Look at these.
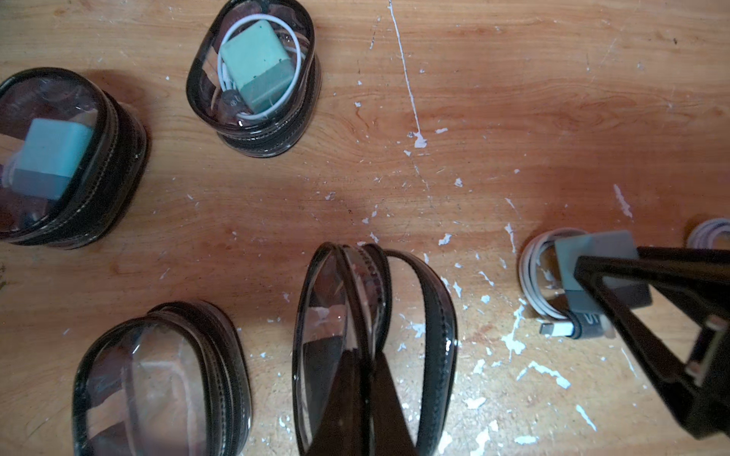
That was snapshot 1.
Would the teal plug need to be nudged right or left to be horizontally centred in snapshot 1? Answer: right
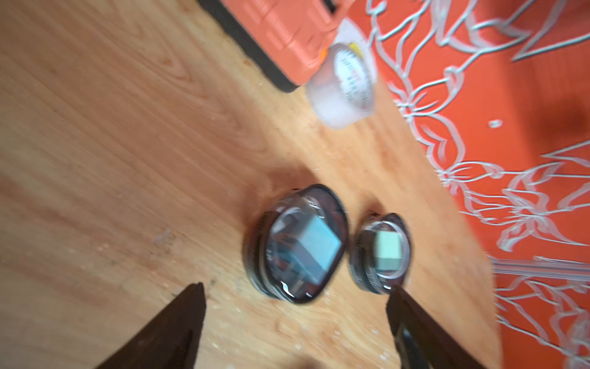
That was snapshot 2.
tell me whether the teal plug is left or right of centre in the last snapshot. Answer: right
